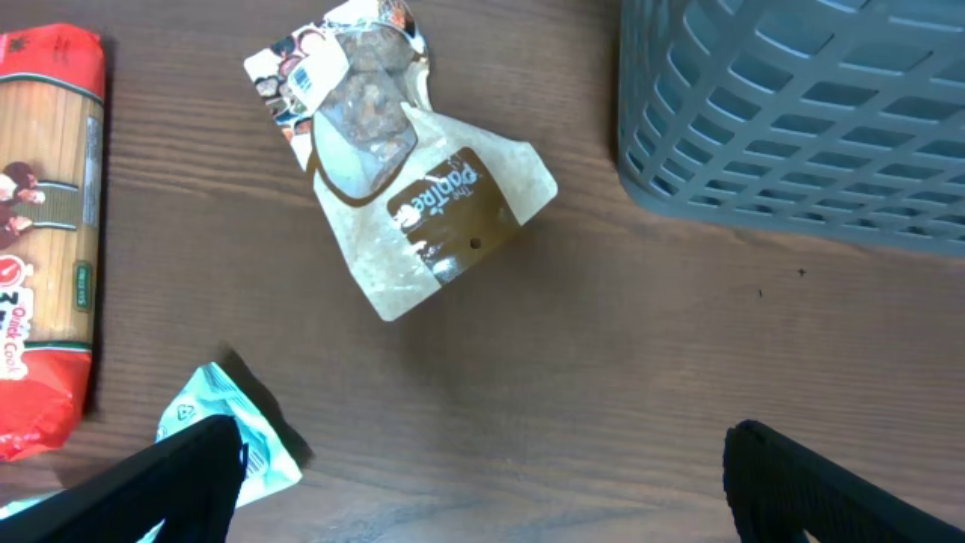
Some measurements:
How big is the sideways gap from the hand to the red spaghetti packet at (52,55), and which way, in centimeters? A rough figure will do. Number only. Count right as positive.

-29

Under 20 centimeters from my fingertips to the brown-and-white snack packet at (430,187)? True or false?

false

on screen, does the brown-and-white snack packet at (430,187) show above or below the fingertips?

above

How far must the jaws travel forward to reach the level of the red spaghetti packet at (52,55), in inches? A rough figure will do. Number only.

11

